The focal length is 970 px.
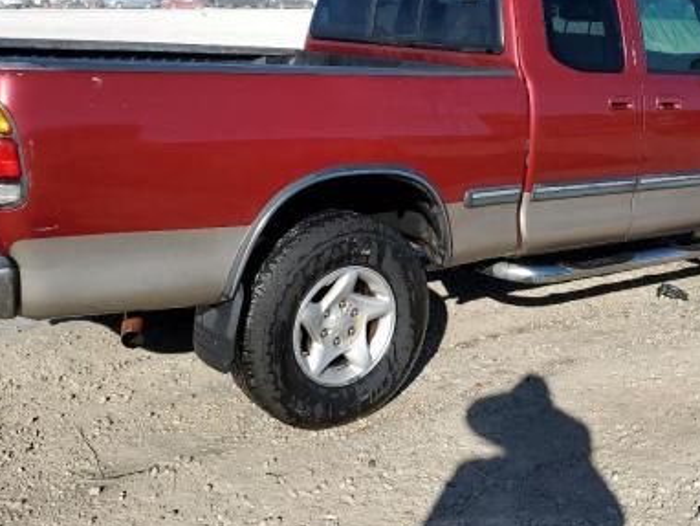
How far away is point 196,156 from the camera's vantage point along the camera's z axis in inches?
135

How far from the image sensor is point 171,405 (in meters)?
4.27

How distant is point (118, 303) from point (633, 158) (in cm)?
268

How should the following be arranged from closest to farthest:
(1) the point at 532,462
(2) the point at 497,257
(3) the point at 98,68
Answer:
1. (3) the point at 98,68
2. (1) the point at 532,462
3. (2) the point at 497,257

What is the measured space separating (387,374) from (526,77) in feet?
4.84

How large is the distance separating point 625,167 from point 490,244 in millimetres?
917

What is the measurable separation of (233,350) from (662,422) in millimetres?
1869

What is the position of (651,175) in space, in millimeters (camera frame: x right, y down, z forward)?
(1562, -454, 4921)

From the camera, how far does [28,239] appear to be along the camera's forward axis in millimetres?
3262

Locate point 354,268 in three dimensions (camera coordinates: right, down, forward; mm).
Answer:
(20, 21, 4005)

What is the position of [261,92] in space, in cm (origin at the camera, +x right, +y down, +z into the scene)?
(-33, -63, 354)

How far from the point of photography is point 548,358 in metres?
4.85

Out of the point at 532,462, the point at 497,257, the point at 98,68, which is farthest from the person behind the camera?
the point at 497,257

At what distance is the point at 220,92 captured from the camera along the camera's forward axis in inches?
136

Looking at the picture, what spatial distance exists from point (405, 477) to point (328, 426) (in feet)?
1.61

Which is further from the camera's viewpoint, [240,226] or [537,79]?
[537,79]

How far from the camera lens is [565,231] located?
4673mm

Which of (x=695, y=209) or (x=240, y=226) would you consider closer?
(x=240, y=226)

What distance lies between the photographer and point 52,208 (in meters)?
3.24

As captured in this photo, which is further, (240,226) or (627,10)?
(627,10)

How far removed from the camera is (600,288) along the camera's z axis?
5939 millimetres

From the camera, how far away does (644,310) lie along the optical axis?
18.4 ft

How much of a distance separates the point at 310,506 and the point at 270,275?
88 cm
